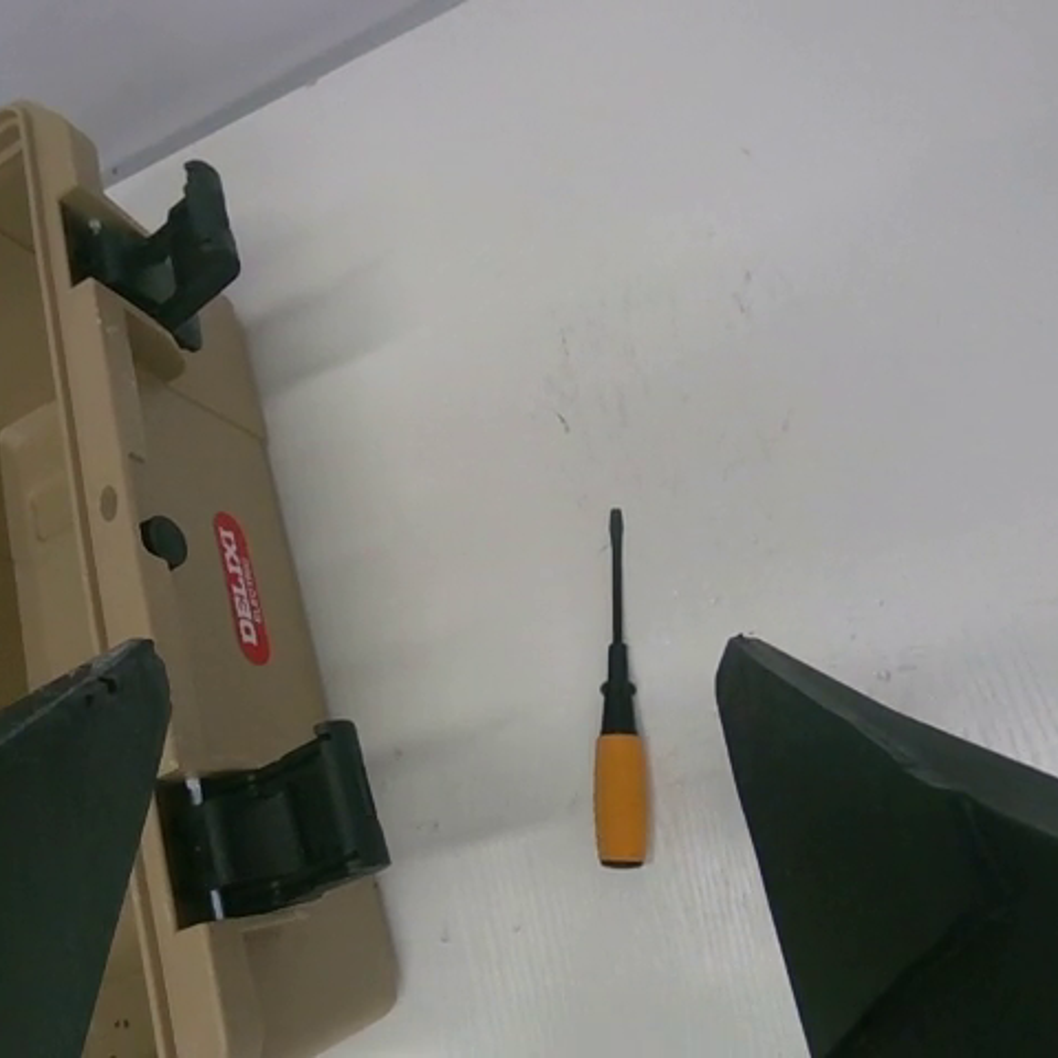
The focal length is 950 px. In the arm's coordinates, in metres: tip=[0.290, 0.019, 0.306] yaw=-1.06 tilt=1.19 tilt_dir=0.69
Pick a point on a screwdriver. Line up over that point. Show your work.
Screwdriver: pixel (618, 748)
Spot straight below the gripper: (732, 749)
Gap right in the picture ≈ -0.046 m
Gap up in the picture ≈ 0.000 m
Picture right, in the arm's axes = (cos(yaw), sin(yaw)) = (cos(-1.06), sin(-1.06)) = (0.489, -0.872)
Picture up, in the arm's axes = (-sin(yaw), cos(yaw)) = (0.872, 0.489)
Move = gap right × picture right + gap up × picture up = -0.046 × (0.489, -0.872) + 0.000 × (0.872, 0.489) = (-0.022, 0.040) m
New position = tip + move = (0.290, 0.019) + (-0.022, 0.040) = (0.268, 0.059) m
Distance to move = √((-0.022)² + 0.040²) = 0.046 m
Already lined up (within 0.02 m)? 0.046 ≥ 0.02, so no
